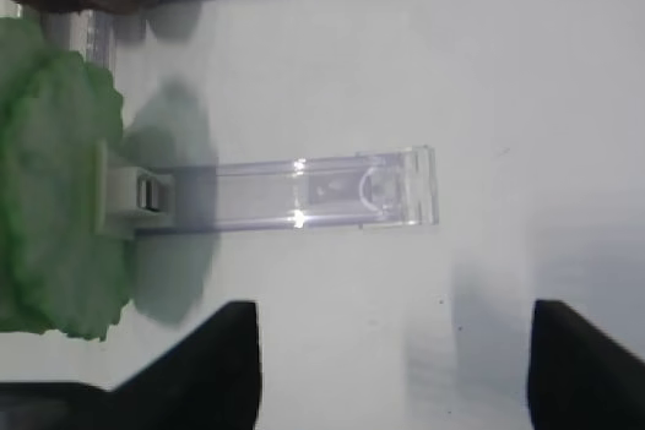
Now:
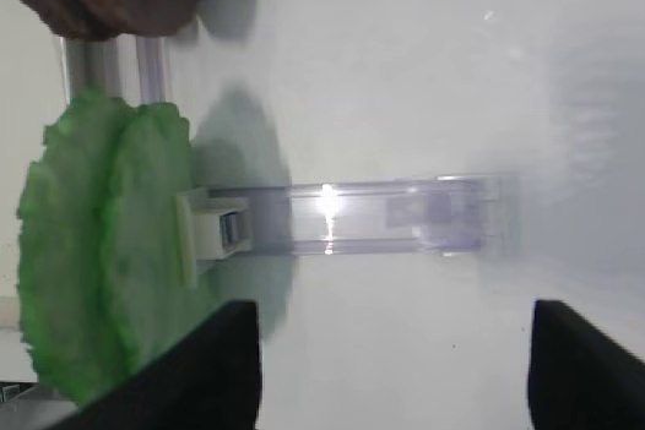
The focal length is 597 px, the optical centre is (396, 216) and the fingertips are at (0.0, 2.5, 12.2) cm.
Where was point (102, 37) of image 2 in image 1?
[51, 6]
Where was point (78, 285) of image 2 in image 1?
out of view
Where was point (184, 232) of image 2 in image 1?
[99, 178]
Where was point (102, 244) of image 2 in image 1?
[7, 129]
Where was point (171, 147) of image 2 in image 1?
[99, 104]
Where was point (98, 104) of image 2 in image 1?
[29, 31]
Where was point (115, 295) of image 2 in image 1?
[11, 181]
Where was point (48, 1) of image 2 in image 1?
out of view
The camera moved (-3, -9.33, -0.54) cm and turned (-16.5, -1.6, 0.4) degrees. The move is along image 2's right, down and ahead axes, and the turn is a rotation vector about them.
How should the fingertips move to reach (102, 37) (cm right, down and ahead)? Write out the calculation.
Match in image 1: (51, 6)
Lens distortion: small
With the camera's turn undone = (51, 6) rotated by (16.5, 1.6, -0.4) degrees = (17, -207)
Shift in y = -207 - 37 = -244 px
Pixels from centre = -207 - 216 = -423 px
Depth = (focal length * move down - pixels from centre * move ahead) / shift = (597 * (-9.33) - (-423) * (-0.54)) / (-244) = (-5570.01 - 228.42) / (-244) = -5798.43 / (-244) = 23.8 cm
Right of the camera = (x - centre x) * depth / focal length = (102 - 396) * 23.8 / 597 = -11.7 cm
Down from the camera = (y - centre y) * depth / focal length = (37 - 216) * 23.8 / 597 = -7.1 cm
From the fingertips = (right, down, depth) - fingertips = (-11.7, -7.1, 23.8) - (0.0, 2.5, 12.2) = (-11.7, -9.6, 11.6) cm
Between the fingers? no
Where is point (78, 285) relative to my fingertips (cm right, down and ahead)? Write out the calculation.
Match in image 1: out of view, so can't triangulate
Estimated depth: about 18.7 cm
Right of the camera: about -9.8 cm
Down from the camera: about 2.1 cm
From the fingertips = (right, down, depth) - fingertips = (-9.8, 2.1, 18.7) - (0.0, 2.5, 12.2) = (-9.8, -0.4, 6.5) cm
Between the fingers? no
